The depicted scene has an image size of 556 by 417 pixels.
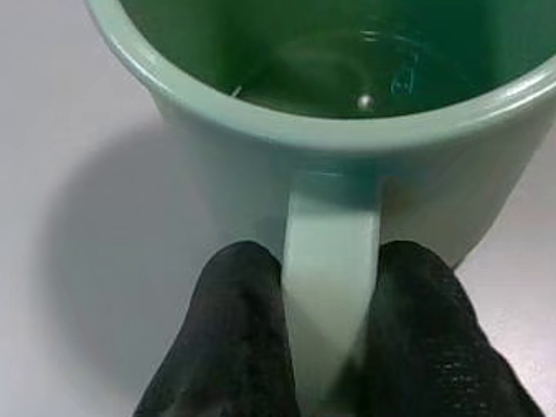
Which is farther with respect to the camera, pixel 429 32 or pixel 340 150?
pixel 429 32

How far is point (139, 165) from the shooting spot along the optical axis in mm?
191

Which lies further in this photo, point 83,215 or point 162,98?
point 83,215

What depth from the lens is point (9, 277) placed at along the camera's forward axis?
0.181 m

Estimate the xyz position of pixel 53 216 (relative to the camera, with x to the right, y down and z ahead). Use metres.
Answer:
(-0.063, 0.002, 0.187)

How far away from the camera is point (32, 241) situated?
18.4 centimetres

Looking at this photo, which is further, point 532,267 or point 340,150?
point 532,267

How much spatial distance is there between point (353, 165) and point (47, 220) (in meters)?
0.129

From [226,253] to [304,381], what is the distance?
1.9cm

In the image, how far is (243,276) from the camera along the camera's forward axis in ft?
0.254

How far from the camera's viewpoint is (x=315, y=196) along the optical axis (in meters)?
0.086

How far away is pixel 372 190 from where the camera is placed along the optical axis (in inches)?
3.34

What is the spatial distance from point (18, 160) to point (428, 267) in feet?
0.489

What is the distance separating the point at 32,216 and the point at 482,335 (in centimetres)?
14.8

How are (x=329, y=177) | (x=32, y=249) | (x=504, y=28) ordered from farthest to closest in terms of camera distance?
1. (x=32, y=249)
2. (x=504, y=28)
3. (x=329, y=177)

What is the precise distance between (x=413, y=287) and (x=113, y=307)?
11.7cm

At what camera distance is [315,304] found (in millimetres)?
81

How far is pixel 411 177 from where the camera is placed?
8.4 centimetres

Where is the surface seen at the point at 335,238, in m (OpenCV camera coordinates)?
(0.007, 0.004, 0.084)

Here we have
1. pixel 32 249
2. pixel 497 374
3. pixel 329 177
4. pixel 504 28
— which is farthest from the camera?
pixel 32 249

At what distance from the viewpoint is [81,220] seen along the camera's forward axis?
186 millimetres

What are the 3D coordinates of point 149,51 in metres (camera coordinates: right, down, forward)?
(-0.017, -0.020, 0.086)

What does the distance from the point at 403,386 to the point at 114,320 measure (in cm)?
12.1
